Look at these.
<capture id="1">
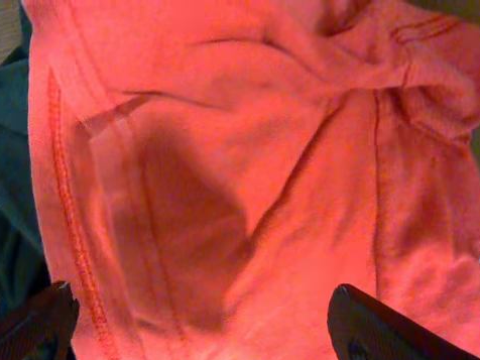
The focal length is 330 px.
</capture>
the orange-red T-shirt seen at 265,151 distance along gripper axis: 62 mm.
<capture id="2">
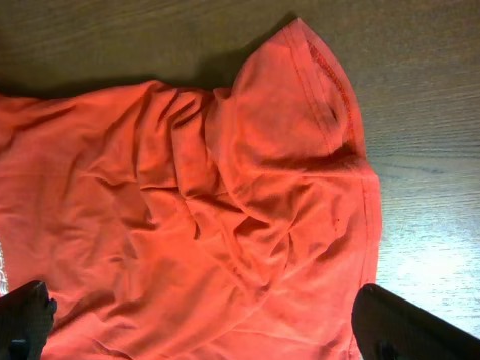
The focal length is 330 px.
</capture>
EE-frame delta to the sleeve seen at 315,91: Right by 94 mm, up by 25 mm and forward by 208 mm.
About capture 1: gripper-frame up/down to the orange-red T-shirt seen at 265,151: Up by 24 mm.
